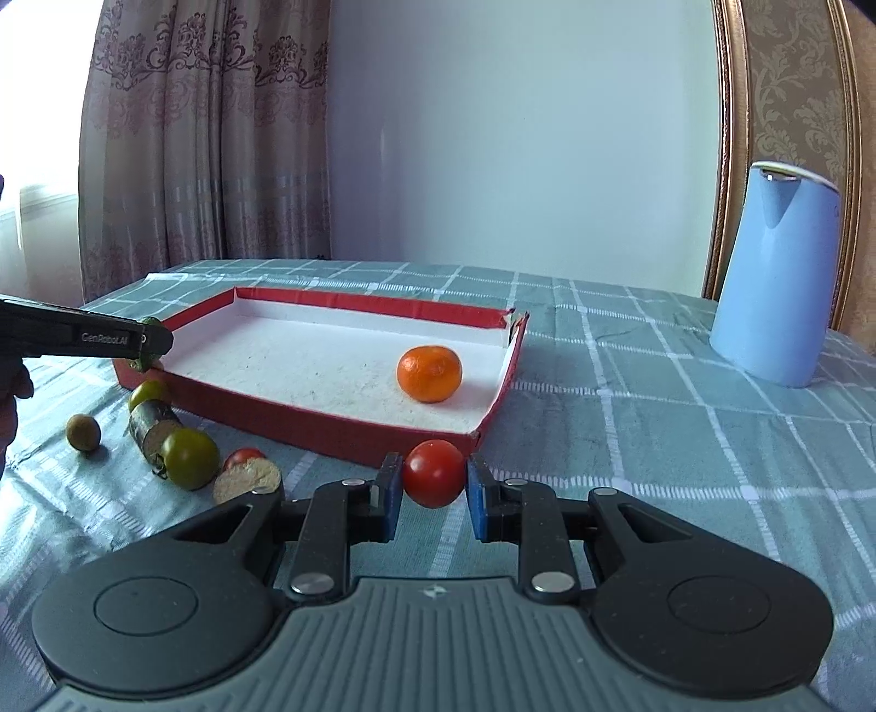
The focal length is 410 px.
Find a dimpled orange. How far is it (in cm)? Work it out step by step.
Pixel: (430, 374)
Opposite edges: (396, 374), (462, 374)
Size in the image = 462 - 396 = 66 px
True size: about 4.5 cm
Distance = focal length * true size / size in the image = 410 * 4.5 / 66 = 28.0 cm
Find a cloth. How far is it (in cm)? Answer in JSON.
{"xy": [657, 438], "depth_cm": 24.6}
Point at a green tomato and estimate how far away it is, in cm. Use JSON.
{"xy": [189, 458], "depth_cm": 18.8}
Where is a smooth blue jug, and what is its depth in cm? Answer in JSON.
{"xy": [777, 274], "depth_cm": 30.1}
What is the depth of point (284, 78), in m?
1.02
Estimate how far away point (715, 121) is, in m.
0.71
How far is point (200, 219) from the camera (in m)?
0.93
